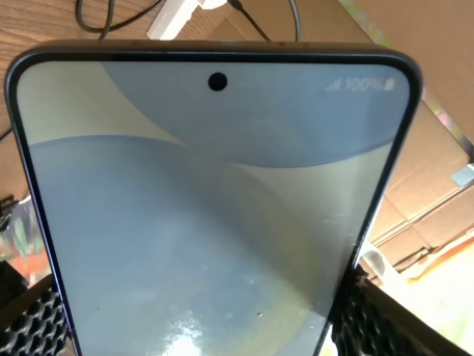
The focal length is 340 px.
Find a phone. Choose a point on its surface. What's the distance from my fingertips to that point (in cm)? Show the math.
Where the fingertips would meet: at (184, 291), depth ≈ 9.5 cm
Phone: at (208, 148), depth ≈ 6.5 cm
Forward = object depth - fingertip depth = 6.5 - 9.5 = -3.0 cm
Right of the fingertips ≈ 0.5 cm
Down from the fingertips ≈ -3.8 cm
Total distance = √(forward² + right² + down²) = √((-3.0)² + 0.5² + (-3.8)²) = 4.9 cm
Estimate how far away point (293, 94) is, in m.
0.059
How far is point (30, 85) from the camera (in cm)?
6.0
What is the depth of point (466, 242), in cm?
88.2
